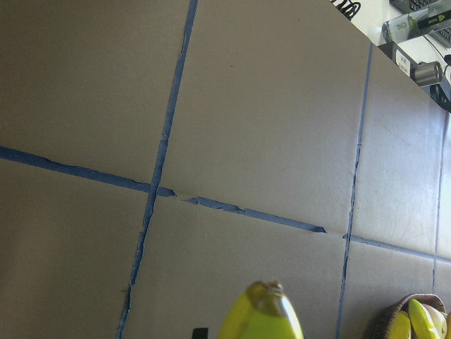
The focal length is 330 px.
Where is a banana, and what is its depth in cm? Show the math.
Pixel: (420, 323)
Edge pixels: (412, 325), (430, 317)
Size in pixels = √((430 - 412)² + (325 - 317)²) = 20 px
Actual size ≈ 3.6 cm
Depth = focal length × actual size / size in pixels = 330 × 3.6 / 20 = 59.4 cm
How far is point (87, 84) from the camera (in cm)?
32.8
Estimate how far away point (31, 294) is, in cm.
29.1
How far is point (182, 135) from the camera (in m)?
0.392
